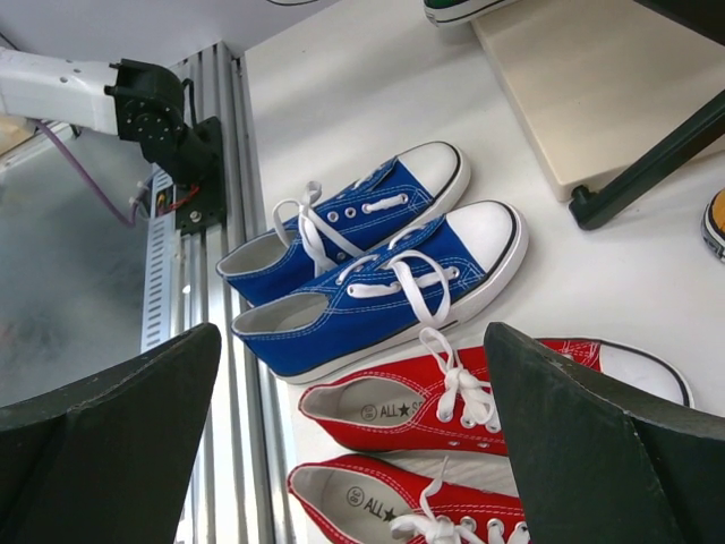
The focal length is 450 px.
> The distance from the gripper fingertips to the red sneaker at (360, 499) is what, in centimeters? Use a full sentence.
Right now, the red sneaker at (360, 499) is 22.1 centimetres from the gripper tips.
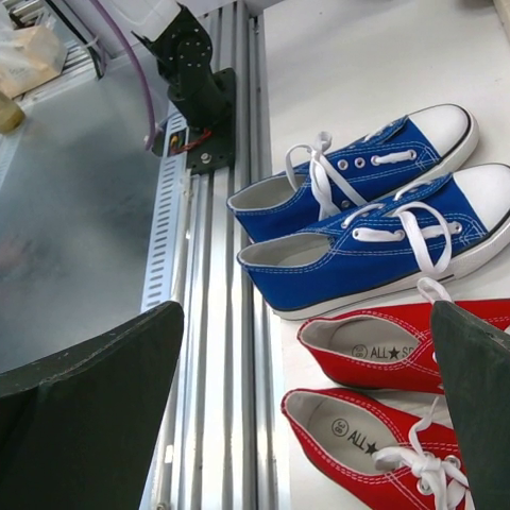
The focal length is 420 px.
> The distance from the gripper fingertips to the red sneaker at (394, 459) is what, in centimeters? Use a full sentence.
Right now, the red sneaker at (394, 459) is 16.6 centimetres from the gripper tips.
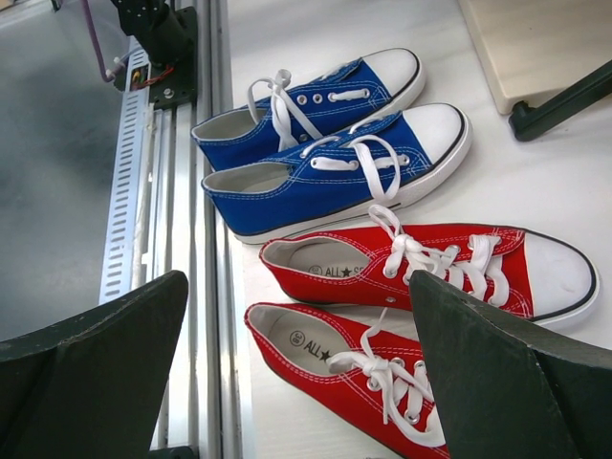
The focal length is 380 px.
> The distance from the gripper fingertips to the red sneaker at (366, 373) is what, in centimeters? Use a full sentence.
Right now, the red sneaker at (366, 373) is 13.1 centimetres from the gripper tips.
